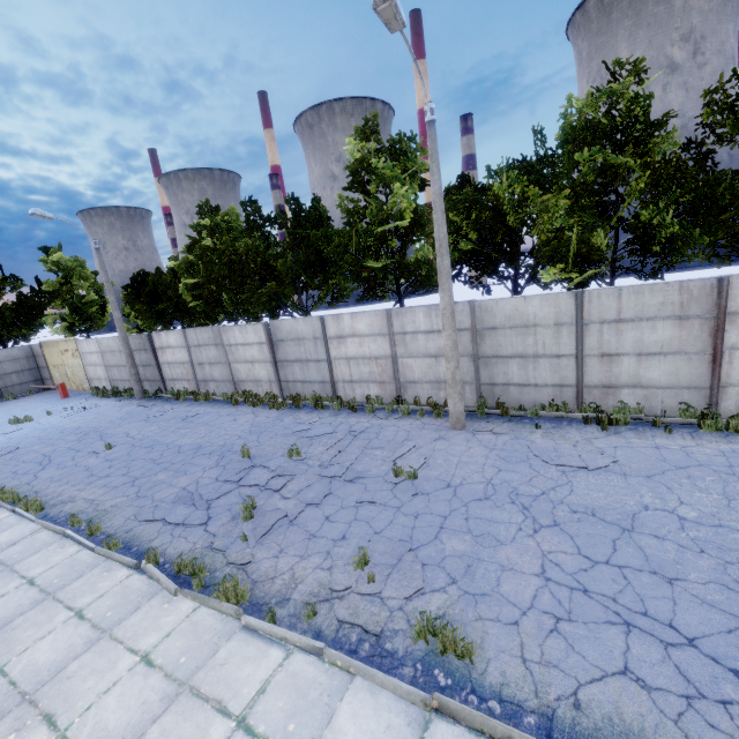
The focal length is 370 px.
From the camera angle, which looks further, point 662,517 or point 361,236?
point 361,236

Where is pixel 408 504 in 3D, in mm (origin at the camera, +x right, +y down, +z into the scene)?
(841, 2924, 8031)

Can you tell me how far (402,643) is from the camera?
4.98m

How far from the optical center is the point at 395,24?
7.75 metres

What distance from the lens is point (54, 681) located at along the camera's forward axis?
514 cm

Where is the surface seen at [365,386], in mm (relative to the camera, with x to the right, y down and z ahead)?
(-163, 675, 14891)

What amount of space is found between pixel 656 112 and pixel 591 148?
216ft

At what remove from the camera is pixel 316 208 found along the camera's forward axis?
1720cm

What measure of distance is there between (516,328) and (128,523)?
38.5 feet

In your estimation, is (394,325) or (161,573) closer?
(161,573)

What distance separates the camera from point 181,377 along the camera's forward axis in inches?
815

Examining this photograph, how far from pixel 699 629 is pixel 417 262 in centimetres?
1450

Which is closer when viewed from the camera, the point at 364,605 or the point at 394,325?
the point at 364,605

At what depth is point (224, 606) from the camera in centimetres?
578

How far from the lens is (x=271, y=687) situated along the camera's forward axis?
4.66 m

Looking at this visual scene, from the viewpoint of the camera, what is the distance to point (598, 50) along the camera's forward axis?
60250 mm

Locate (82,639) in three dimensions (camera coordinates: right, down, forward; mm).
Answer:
(-4483, 4213, 5773)

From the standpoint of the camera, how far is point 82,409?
69.9 ft

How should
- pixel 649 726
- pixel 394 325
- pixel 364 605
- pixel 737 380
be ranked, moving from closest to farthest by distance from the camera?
pixel 649 726 < pixel 364 605 < pixel 737 380 < pixel 394 325

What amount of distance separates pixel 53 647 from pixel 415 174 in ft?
57.6

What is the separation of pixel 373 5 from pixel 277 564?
11.0 m

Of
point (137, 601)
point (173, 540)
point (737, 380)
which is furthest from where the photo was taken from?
point (737, 380)

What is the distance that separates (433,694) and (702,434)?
9.21 meters
